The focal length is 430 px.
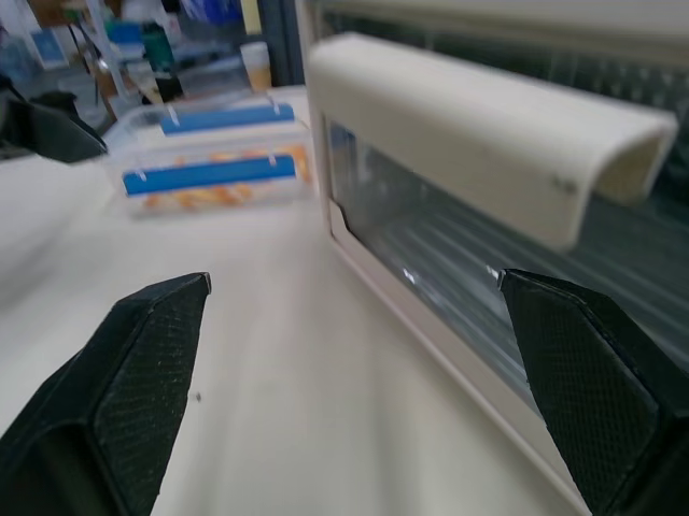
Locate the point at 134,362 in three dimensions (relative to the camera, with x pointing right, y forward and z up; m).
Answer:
(-0.031, 0.065, -0.016)

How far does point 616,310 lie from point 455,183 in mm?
63

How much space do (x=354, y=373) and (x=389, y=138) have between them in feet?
0.491

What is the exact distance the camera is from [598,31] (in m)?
0.106

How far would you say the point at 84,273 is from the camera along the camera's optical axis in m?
0.367

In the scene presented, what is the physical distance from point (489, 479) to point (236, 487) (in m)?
0.118

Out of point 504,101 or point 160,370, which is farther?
point 504,101

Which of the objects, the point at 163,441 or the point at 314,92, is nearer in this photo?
the point at 163,441

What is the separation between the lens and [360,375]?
246 mm

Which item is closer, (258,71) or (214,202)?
(214,202)

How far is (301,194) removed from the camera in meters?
0.431

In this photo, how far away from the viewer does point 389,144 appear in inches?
5.82

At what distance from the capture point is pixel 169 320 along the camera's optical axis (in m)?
0.079

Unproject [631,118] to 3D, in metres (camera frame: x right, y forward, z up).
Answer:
(0.065, 0.093, 0.031)

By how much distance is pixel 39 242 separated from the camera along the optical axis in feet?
1.374

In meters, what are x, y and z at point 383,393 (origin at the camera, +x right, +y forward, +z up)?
(0.025, 0.235, -0.076)

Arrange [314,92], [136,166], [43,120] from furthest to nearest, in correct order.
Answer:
[136,166], [43,120], [314,92]

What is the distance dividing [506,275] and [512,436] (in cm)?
11.1

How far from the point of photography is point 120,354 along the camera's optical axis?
0.063 meters

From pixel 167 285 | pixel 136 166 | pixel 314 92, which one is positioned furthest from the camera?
pixel 136 166

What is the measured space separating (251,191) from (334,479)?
0.296 m

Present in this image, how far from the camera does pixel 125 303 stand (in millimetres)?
74

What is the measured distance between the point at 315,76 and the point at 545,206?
0.113 meters
